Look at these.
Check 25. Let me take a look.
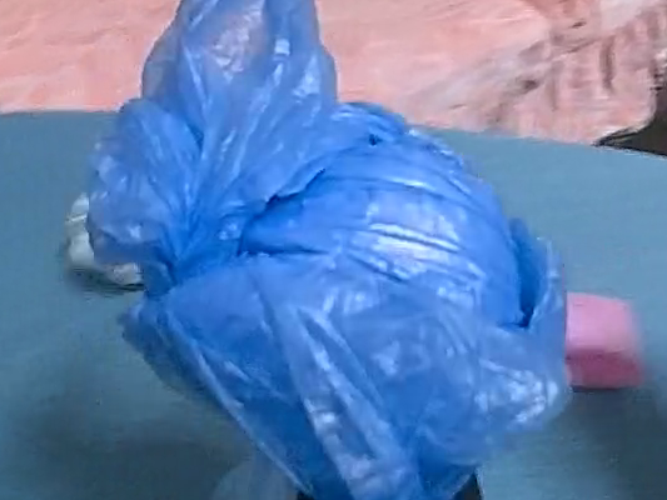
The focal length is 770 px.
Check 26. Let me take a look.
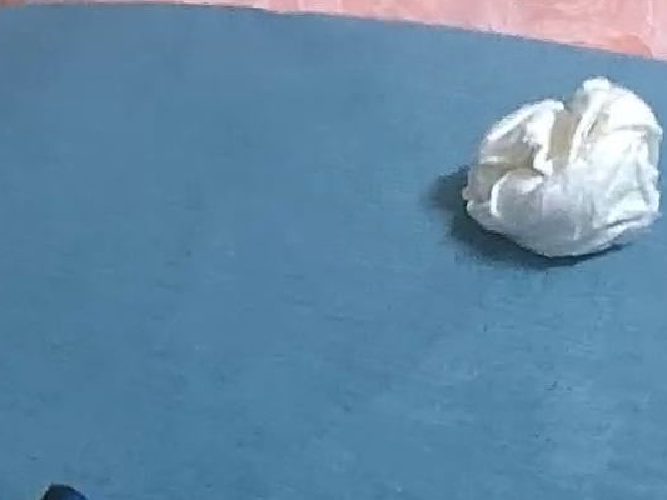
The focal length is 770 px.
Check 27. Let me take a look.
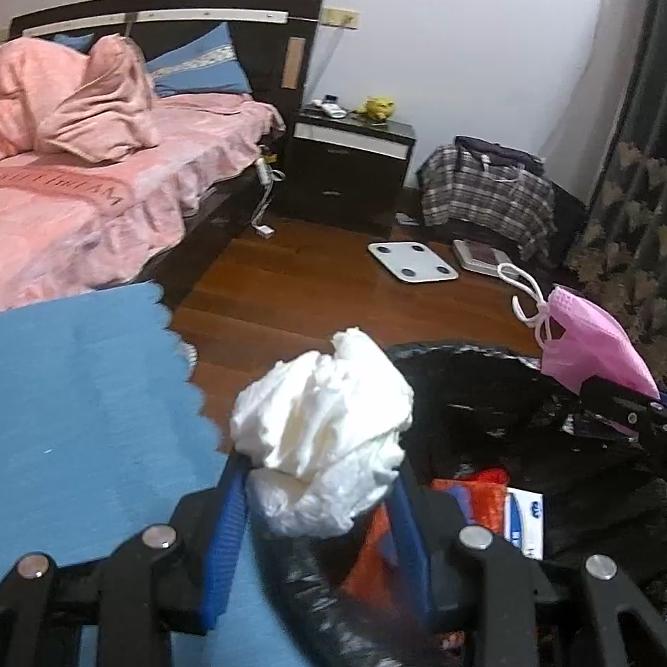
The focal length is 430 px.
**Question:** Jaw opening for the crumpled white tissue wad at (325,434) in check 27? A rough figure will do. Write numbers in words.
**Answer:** Five centimetres.

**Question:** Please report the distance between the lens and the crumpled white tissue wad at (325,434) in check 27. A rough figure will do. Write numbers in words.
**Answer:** Nine centimetres.

